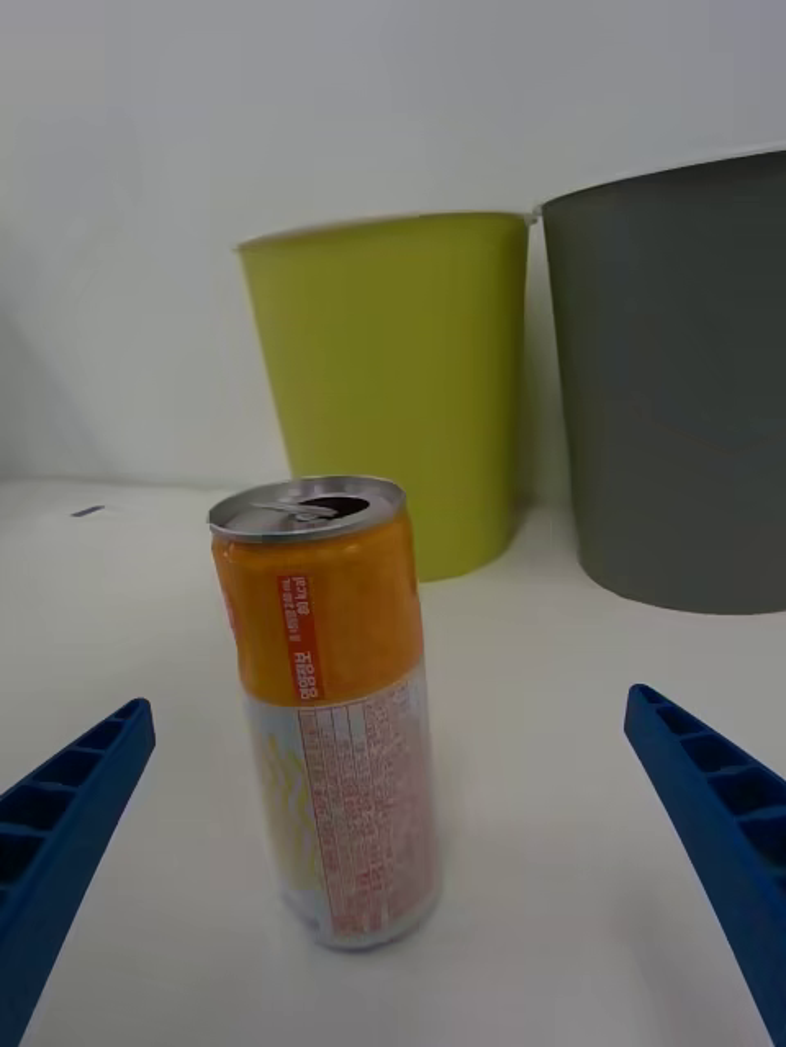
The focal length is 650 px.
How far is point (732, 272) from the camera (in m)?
0.288
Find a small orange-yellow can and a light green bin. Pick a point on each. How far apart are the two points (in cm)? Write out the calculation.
Small orange-yellow can: at (334, 709), depth ≈ 15.9 cm
Light green bin: at (395, 386), depth ≈ 39.1 cm
Offset in the image plane ≈ 13.2 cm
Depth offset = 39.1 - 15.9 = 23.2 cm
Distance = sqrt(offset in the image plane^2 + depth offset^2) = sqrt(13.2^2 + 23.2^2) = 26.7 cm
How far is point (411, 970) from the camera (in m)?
0.183
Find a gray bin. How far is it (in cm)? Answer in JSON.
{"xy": [675, 381], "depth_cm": 32.1}
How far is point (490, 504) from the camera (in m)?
0.450
